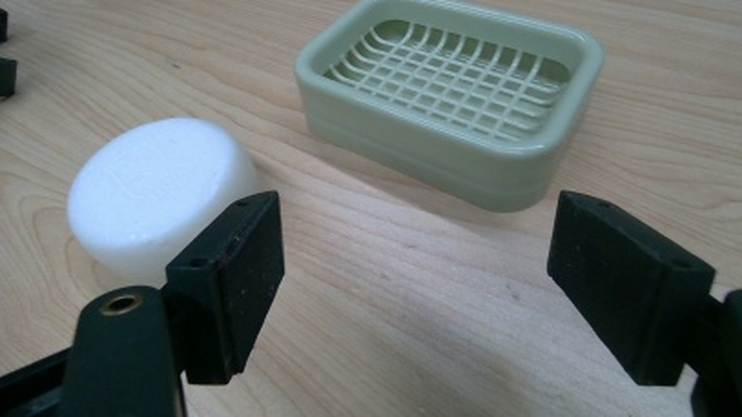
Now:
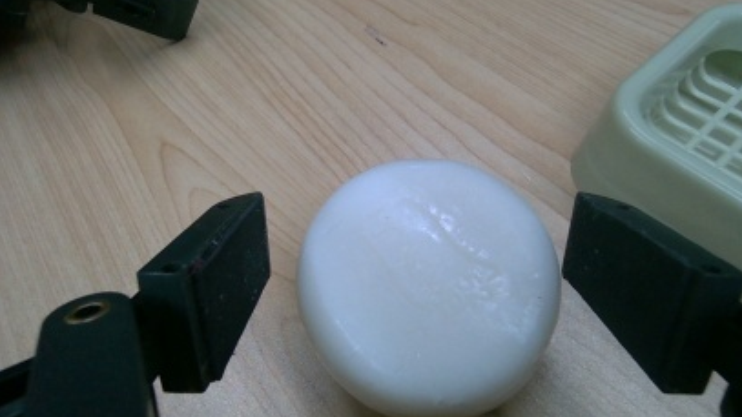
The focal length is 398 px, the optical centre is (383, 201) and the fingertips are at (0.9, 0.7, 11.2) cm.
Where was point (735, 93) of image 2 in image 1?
[395, 45]
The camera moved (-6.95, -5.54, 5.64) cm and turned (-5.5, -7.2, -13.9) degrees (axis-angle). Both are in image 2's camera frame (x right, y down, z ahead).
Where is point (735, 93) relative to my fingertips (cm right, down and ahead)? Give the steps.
Same point in image 1: (395, 45)
Lens distortion: small
With the camera's turn undone = (395, 45) rotated by (5.5, 7.2, 13.9) degrees = (491, 10)
Parallax in x = 491 − 735 = -244 px
Pixels from centre = 491 − 383 = 108 px
Depth = (focal length × move right − pixels from centre × move ahead) / parallax = (398 × (-6.95) − 108 × 5.64) / (-244) = (-2766.1 − 609.12) / (-244) = -3375.22 / (-244) = 13.8 cm
Right of the camera = (x − centre x) × depth / focal length = (735 − 383) × 13.8 / 398 = 12.2 cm
Down from the camera = (y − centre y) × depth / focal length = (93 − 201) × 13.8 / 398 = -3.7 cm
Offset = (right, down, depth) − fingertips = (12.2, -3.7, 13.8) − (0.9, 0.7, 11.2) = (11.3, -4.4, 2.6) cm
Would closing now pinch that exact spot? no
